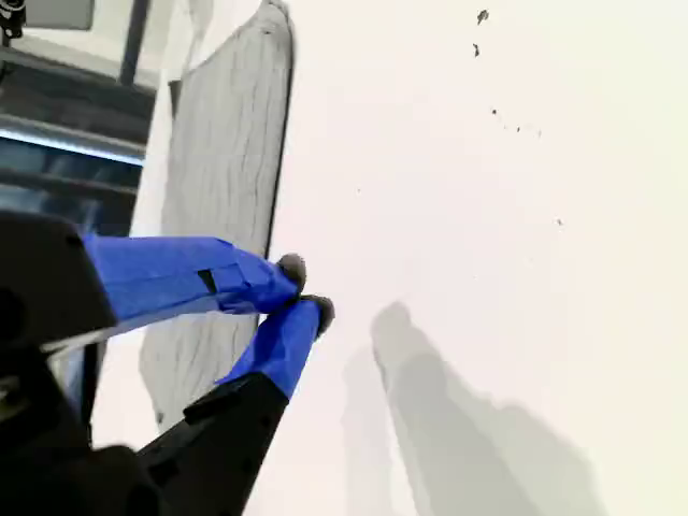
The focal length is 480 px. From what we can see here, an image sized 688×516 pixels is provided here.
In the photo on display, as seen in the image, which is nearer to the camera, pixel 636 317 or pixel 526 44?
pixel 636 317

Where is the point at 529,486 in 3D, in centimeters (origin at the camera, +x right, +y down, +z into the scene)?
(3.8, 4.8, 10.3)

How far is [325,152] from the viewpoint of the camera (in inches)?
7.74

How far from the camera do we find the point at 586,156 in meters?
0.099

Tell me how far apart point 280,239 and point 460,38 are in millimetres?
122

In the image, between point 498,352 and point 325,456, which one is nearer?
point 498,352

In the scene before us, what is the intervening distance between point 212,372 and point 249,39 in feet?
0.613

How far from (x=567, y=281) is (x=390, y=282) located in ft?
0.198

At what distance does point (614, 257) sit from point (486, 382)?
41 millimetres

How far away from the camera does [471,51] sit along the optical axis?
0.131 metres

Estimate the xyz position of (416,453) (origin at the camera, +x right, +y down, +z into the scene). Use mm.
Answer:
(19, 53, 132)

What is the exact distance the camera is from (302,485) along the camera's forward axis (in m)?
0.183

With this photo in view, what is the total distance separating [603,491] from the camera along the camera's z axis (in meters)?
0.089

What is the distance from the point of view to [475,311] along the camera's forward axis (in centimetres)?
12.0

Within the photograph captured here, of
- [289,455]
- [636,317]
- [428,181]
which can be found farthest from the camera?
[289,455]

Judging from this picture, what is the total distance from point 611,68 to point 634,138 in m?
0.016

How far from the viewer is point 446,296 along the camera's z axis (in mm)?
129

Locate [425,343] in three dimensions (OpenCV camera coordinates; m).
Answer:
(0.021, 0.024, 0.134)

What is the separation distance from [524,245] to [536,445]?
43 mm

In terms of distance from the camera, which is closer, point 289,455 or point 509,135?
point 509,135

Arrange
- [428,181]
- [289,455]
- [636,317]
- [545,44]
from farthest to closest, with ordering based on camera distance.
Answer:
1. [289,455]
2. [428,181]
3. [545,44]
4. [636,317]

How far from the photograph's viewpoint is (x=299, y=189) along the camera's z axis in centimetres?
21.4

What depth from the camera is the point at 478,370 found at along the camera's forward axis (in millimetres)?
117
